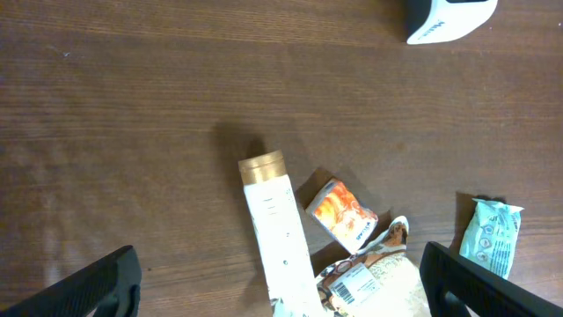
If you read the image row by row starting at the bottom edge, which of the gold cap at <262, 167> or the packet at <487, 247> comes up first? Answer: the packet
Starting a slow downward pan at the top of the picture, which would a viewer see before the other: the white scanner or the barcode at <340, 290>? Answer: the white scanner
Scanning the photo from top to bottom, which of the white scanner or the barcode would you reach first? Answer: the white scanner
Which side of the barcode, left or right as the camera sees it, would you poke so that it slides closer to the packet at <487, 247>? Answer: left
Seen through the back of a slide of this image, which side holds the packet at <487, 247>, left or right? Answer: left
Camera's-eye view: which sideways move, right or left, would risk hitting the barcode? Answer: right
